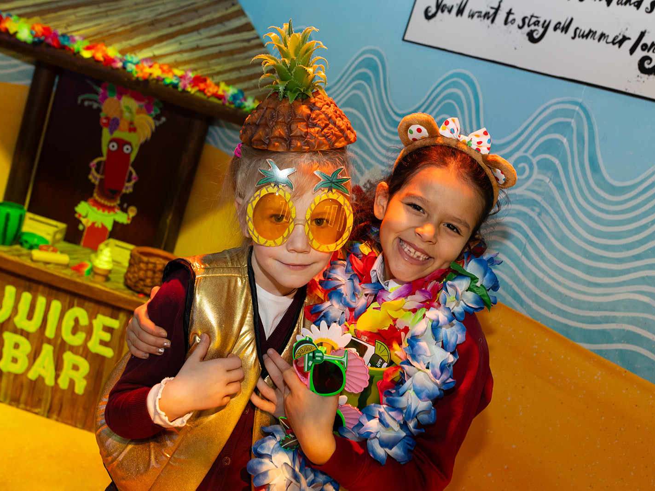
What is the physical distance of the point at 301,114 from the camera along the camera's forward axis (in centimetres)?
123

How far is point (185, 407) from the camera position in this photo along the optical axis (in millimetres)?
1179

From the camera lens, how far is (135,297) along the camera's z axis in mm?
2445

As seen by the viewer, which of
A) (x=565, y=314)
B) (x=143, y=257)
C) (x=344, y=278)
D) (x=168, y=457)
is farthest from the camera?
(x=143, y=257)

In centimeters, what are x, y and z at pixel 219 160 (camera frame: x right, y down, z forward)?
(-59, -46, 291)

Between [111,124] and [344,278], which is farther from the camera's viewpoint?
[111,124]

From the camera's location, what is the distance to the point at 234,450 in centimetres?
135

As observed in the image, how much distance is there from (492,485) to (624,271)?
106 centimetres

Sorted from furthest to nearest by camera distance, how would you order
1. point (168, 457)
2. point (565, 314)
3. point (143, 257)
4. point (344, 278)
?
point (143, 257), point (565, 314), point (344, 278), point (168, 457)

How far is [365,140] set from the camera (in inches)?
100

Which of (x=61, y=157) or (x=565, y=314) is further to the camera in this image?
(x=61, y=157)

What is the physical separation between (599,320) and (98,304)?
2165 millimetres

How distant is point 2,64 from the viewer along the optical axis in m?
2.83

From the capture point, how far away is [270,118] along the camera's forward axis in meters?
1.24

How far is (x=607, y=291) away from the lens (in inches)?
78.8

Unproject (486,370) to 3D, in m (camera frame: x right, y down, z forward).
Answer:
(0.44, 0.35, 1.48)

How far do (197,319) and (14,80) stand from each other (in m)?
2.31

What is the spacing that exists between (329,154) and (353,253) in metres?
0.43

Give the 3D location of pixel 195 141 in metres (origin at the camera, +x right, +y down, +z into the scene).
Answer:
(-0.69, -0.54, 2.79)

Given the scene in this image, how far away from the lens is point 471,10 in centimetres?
223

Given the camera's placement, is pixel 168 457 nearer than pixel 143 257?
Yes

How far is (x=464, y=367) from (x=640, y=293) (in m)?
0.96

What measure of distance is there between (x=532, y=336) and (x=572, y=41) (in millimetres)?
1175
